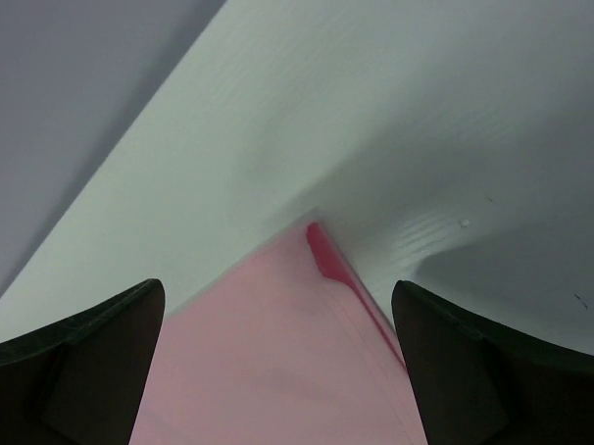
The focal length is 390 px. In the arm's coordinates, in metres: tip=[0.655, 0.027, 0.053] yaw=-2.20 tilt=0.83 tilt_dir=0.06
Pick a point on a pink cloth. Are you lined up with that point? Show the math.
Pink cloth: at (276, 376)
Where the gripper would land if it went straight down: (317, 257)
Offset right in the image ~ -0.022 m
Offset up in the image ~ -0.072 m
Image right, in the arm's axes = (cos(yaw), sin(yaw)) = (cos(-2.20), sin(-2.20)) = (-0.589, -0.808)
Image up, in the arm's axes = (-sin(yaw), cos(yaw)) = (0.808, -0.589)
Move = offset right * image right + offset up * image up = -0.022 * (-0.589, -0.808) + (-0.072) * (0.808, -0.589) = (-0.045, 0.060) m
New position = tip + move = (0.655, 0.027) + (-0.045, 0.060) = (0.610, 0.087) m
Distance to move = sqrt((-0.045)**2 + 0.060**2) = 0.075 m
Lined up (within 0.02 m)? 0.075 >= 0.02, so no
